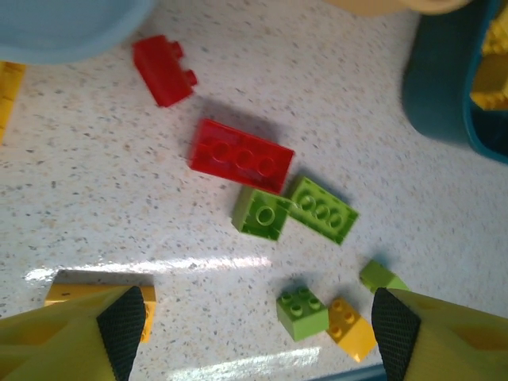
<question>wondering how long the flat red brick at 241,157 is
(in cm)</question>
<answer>Looks like 6.6 centimeters.</answer>
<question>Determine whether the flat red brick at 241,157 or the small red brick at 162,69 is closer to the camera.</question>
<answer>I'd say the small red brick.</answer>
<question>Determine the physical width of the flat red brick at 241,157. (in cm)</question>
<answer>About 3.1 centimeters across.</answer>
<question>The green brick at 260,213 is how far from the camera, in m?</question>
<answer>I'd estimate 0.213 meters.</answer>
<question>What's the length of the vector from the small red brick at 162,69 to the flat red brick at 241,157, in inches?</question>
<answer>My estimate is 2.8 inches.</answer>
